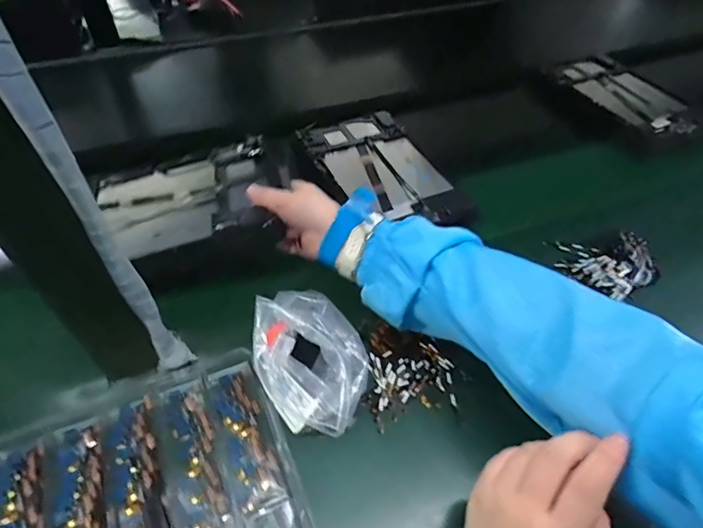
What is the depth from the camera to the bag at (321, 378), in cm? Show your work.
Opposite edges: (296, 290), (296, 434)
Real size across the line of sight ≈ 12.4 cm
Size in the image = 434 − 290 = 144 px
Focal length ≈ 460 px
Distance = focal length × real size / size in the image = 460 × 12.4 / 144 = 39.6 cm
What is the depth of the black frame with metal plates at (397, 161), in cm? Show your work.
Opposite edges: (296, 133), (476, 217)
Real size across the line of sight ≈ 26.3 cm
Size in the image = √((476 − 296)² + (217 − 133)²) = 199 px
Distance = focal length × real size / size in the image = 460 × 26.3 / 199 = 60.8 cm
